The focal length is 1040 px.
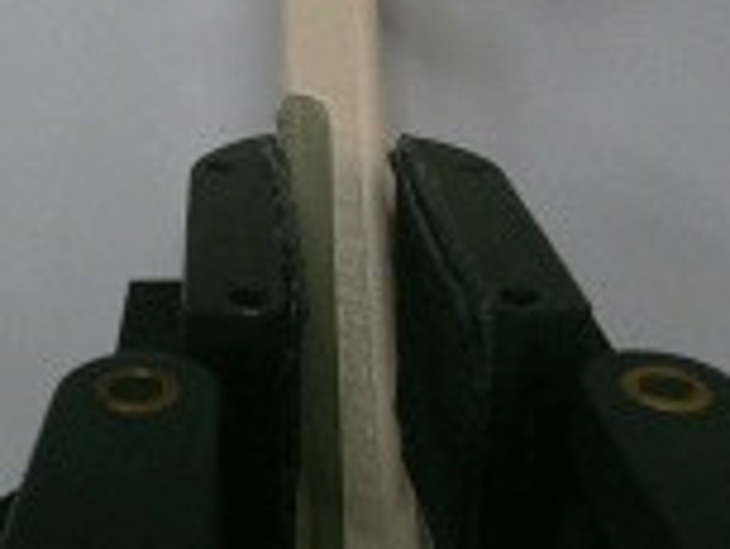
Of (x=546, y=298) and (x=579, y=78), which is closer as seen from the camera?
(x=546, y=298)

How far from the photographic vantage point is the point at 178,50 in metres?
0.126

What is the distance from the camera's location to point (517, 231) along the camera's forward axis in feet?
0.285

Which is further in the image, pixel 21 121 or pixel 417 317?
pixel 21 121

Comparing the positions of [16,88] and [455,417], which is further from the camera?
[16,88]

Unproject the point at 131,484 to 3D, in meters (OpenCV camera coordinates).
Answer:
(-0.014, 0.012, 0.062)

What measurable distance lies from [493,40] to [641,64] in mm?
19

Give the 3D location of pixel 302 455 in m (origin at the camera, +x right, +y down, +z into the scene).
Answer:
(-0.006, 0.016, 0.092)

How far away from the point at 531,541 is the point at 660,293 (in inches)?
1.96

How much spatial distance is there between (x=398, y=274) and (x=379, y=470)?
0.058 ft

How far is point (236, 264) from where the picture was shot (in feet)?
0.272

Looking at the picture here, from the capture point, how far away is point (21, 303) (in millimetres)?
125

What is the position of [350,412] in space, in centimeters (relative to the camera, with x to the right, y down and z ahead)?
(-0.2, 1.2, 9.4)

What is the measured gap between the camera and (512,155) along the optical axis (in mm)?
130

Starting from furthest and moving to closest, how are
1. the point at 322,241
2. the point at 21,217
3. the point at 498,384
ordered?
the point at 21,217 > the point at 322,241 > the point at 498,384

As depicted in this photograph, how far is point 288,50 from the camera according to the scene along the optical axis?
110 mm

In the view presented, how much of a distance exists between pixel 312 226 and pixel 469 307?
0.025 meters

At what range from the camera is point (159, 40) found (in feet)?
0.419

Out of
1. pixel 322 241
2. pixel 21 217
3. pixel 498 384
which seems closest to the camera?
pixel 498 384

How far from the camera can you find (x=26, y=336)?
11.9 centimetres

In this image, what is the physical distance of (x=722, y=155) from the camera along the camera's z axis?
0.422 feet

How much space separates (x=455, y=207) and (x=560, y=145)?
0.146 ft

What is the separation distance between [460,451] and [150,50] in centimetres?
7.0
